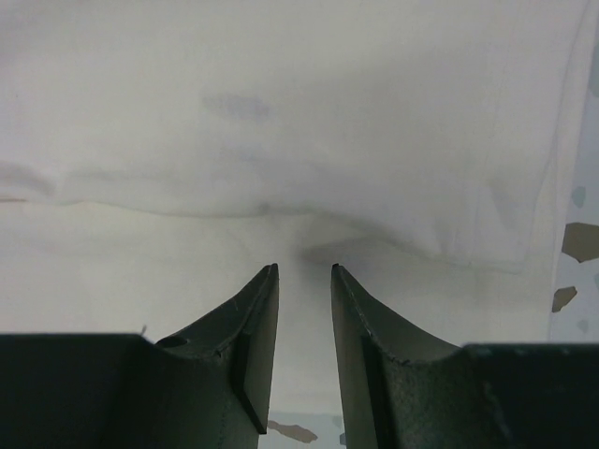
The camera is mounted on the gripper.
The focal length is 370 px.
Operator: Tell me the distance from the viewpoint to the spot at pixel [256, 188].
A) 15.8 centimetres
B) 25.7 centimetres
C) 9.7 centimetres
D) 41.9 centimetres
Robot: A)
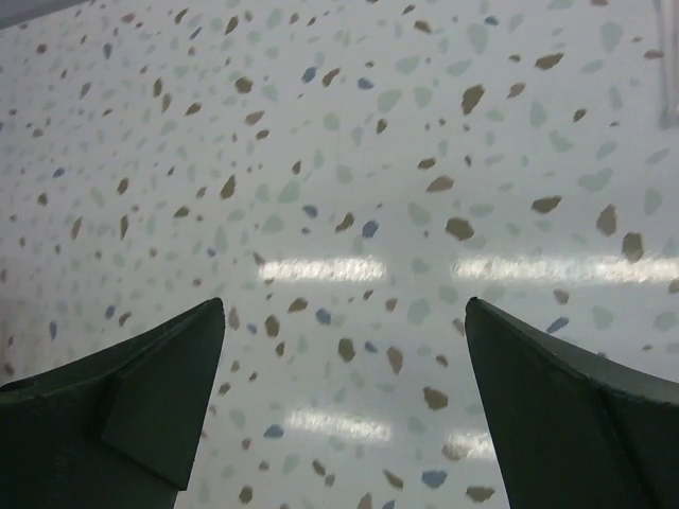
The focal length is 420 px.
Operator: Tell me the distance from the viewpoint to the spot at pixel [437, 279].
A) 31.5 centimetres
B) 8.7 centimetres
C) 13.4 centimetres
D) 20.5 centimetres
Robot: A)
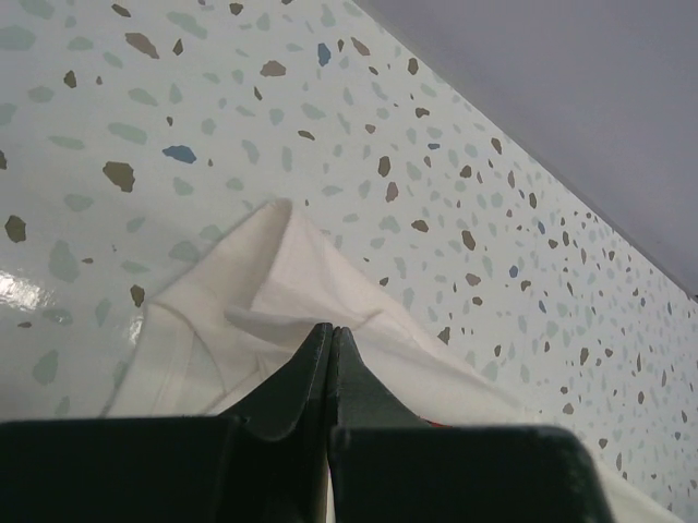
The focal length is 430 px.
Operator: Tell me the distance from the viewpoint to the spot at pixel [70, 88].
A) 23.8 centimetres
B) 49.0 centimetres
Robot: A)
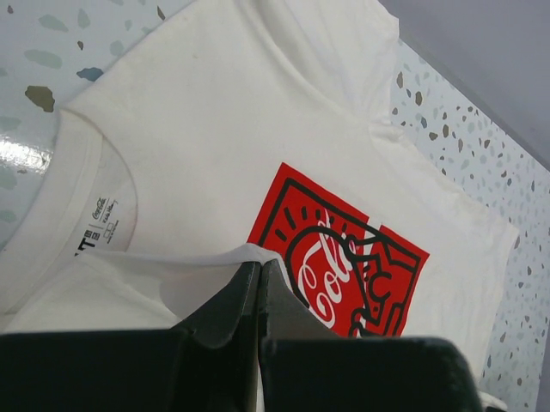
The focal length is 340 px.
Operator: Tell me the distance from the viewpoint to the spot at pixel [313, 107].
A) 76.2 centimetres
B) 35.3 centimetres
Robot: B)
